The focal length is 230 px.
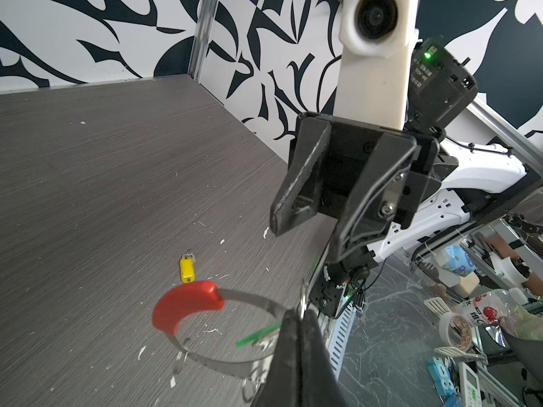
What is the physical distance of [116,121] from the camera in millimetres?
585

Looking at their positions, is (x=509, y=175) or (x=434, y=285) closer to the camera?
(x=509, y=175)

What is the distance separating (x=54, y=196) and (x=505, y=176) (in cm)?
72.7

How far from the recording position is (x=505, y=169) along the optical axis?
0.293 m

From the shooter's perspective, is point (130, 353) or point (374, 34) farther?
point (130, 353)

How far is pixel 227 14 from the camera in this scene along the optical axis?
727mm

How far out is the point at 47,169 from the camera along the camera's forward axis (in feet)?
1.496

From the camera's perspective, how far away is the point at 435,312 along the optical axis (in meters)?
0.635

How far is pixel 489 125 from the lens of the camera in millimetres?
489

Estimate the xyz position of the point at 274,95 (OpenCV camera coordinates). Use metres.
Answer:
(0.015, -0.347, 0.771)

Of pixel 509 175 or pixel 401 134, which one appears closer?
pixel 401 134

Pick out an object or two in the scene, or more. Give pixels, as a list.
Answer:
- keyring [250,297]

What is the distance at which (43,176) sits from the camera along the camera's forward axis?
446 millimetres

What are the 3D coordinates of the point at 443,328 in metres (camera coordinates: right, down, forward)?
(0.487, 0.329, 0.598)

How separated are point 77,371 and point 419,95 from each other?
1.611 feet

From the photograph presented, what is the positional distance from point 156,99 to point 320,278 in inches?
25.78

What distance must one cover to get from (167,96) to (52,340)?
0.605 metres

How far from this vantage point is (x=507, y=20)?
0.411 metres
